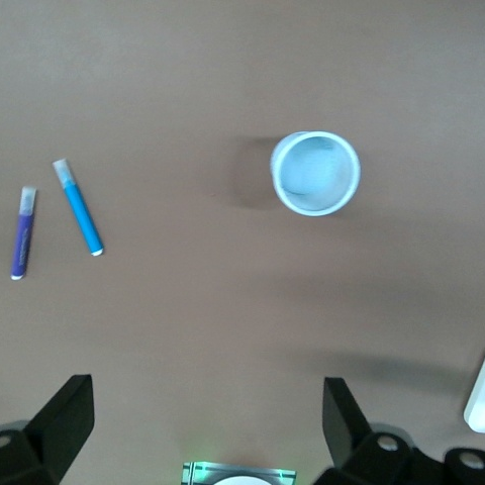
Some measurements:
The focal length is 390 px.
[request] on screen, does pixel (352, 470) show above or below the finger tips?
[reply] below
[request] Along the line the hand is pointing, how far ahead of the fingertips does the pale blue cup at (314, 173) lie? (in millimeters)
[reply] 359 millimeters
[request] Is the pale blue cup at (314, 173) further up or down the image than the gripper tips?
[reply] up
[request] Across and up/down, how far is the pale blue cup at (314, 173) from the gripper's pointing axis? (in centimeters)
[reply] 11.3 centimeters right, 11.1 centimeters up
